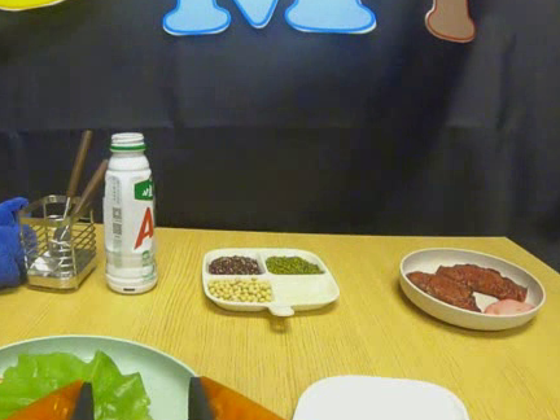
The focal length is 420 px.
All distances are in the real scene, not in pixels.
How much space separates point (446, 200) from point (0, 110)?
87.1 cm

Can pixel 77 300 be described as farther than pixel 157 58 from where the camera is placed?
No

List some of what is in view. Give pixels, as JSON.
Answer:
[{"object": "leafy greens", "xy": [118, 416]}]

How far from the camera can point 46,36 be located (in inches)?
24.33

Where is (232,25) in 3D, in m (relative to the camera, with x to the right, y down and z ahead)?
(-0.058, -0.352, 0.649)

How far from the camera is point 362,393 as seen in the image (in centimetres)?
32.5

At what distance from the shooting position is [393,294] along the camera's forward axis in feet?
1.760

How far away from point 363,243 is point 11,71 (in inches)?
28.53

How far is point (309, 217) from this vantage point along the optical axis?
2.506 ft

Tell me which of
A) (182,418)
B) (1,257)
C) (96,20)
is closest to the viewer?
(182,418)

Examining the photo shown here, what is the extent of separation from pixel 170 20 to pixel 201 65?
0.352 ft

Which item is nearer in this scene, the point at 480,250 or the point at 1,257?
the point at 1,257

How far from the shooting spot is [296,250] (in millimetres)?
623

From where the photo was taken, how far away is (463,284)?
53.6 centimetres

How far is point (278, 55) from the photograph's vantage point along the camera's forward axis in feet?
2.202

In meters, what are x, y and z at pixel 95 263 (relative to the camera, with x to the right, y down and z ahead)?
(-0.240, 0.083, 0.516)

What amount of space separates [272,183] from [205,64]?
25.7cm

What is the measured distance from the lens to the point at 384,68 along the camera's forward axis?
0.702m
